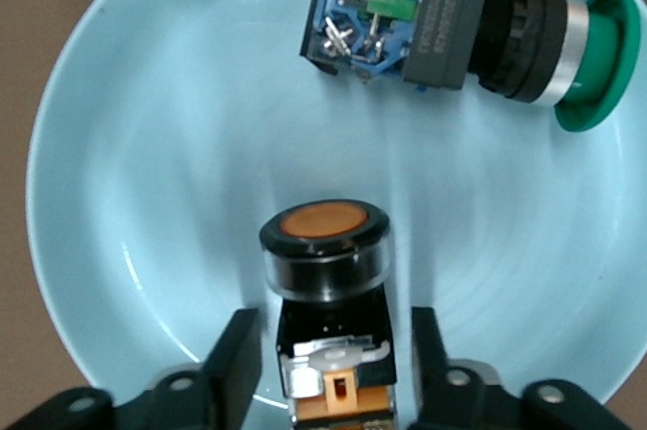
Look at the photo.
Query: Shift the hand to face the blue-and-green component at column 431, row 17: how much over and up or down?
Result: 0.025 meters right, then 0.095 meters up
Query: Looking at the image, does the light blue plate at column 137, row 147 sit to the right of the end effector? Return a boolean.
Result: false
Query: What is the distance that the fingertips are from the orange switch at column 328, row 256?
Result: 0.049 meters
